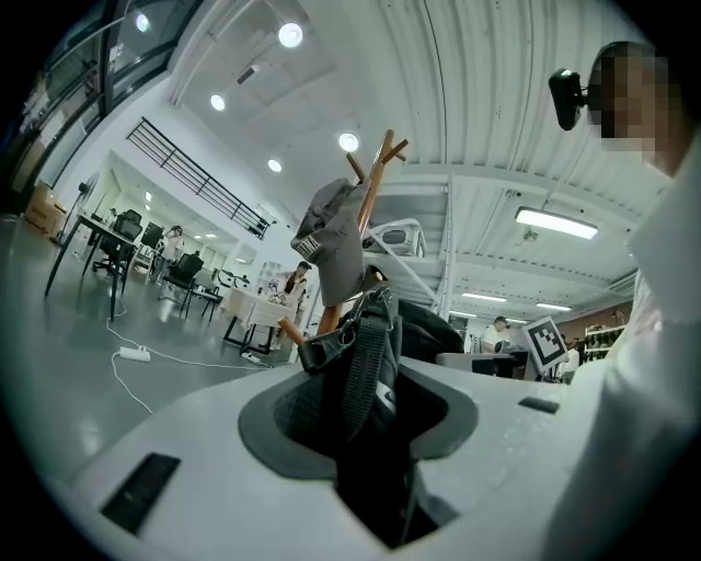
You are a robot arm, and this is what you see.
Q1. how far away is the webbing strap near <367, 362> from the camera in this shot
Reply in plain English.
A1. About 7.8 centimeters.

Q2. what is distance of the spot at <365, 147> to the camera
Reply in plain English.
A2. Depth: 266.8 centimeters.

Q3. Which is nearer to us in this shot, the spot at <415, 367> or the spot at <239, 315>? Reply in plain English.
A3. Looks like the spot at <415, 367>.

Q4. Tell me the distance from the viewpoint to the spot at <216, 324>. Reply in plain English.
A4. The depth is 182.1 centimeters.

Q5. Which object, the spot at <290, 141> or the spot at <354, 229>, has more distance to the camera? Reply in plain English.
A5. I'd go with the spot at <290, 141>.

